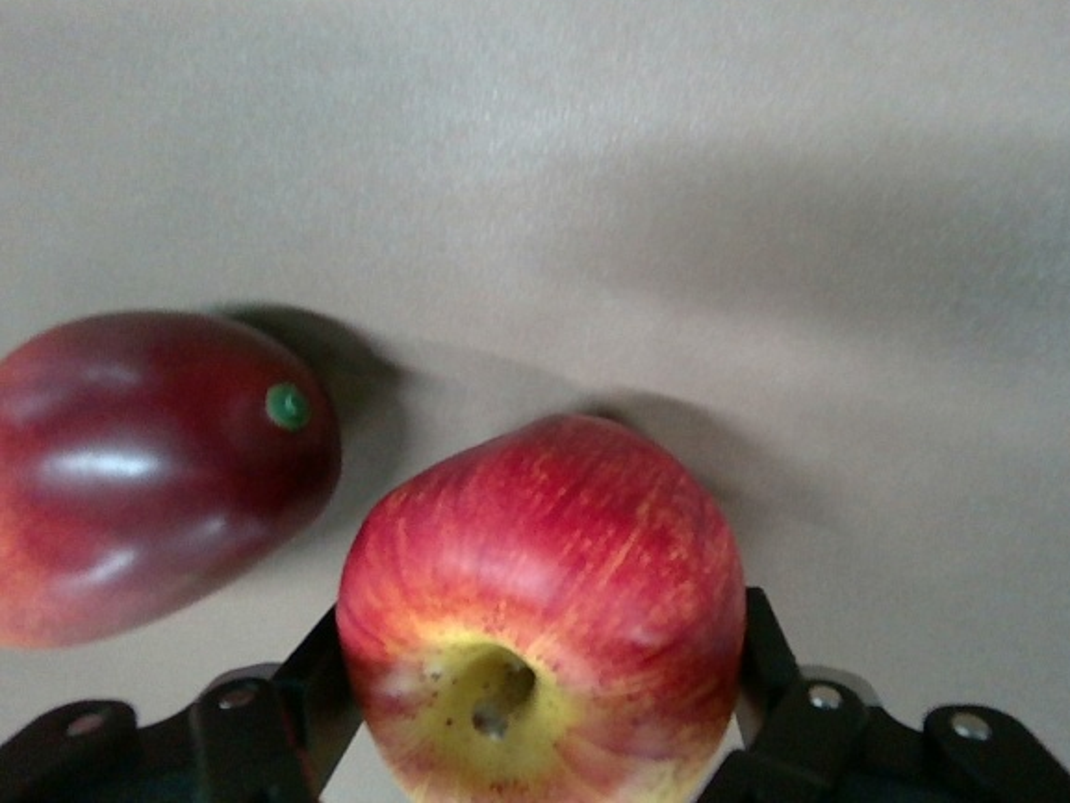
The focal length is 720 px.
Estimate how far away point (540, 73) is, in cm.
15.1
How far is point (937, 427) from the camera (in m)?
0.15
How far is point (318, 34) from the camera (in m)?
0.16
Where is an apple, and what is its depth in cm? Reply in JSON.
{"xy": [542, 598], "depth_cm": 10.7}
